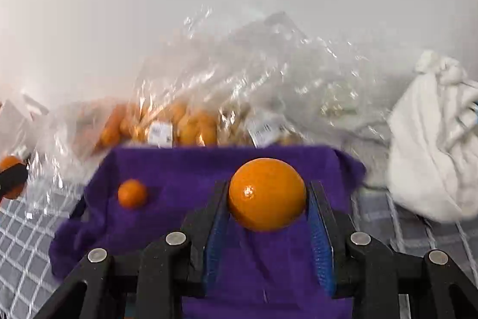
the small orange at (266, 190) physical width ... 3.2 cm
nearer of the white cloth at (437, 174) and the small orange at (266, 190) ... the small orange
